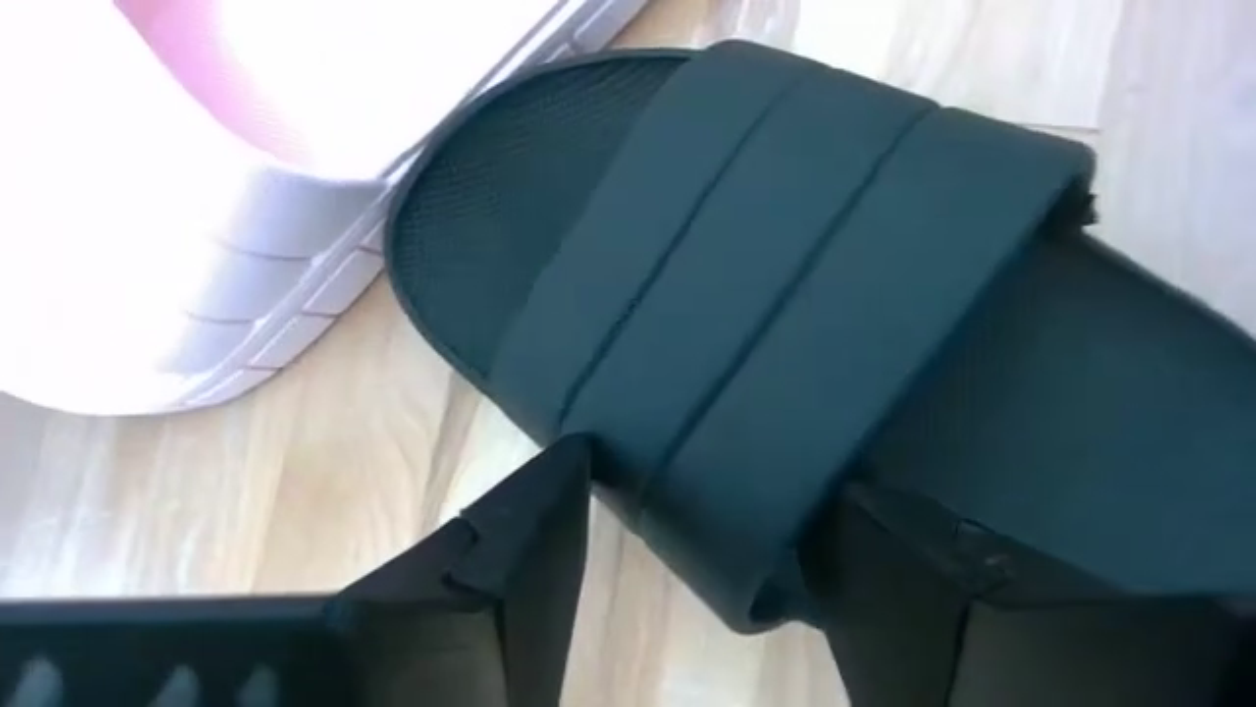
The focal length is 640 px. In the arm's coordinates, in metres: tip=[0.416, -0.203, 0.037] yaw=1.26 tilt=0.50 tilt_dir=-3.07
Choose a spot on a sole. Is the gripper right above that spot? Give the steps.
Sole: at (699, 541)
Spot straight below the gripper: (692, 470)
Offset right in the image ≈ 0.003 m
Offset up in the image ≈ -0.010 m
Image right, in the arm's axes = (cos(yaw), sin(yaw)) = (cos(1.26), sin(1.26)) = (0.306, 0.952)
Image up, in the arm's axes = (-sin(yaw), cos(yaw)) = (-0.952, 0.306)
Move = offset right × image right + offset up × image up = 0.003 × (0.306, 0.952) + (-0.010) × (-0.952, 0.306) = (0.010, 0.000) m
New position = tip + move = (0.416, -0.203) + (0.010, 0.000) = (0.426, -0.203) m
Distance to move = √(0.010² + 0.000²) = 0.010 m
Lined up (within 0.02 m)? 0.010 < 0.02, so yes
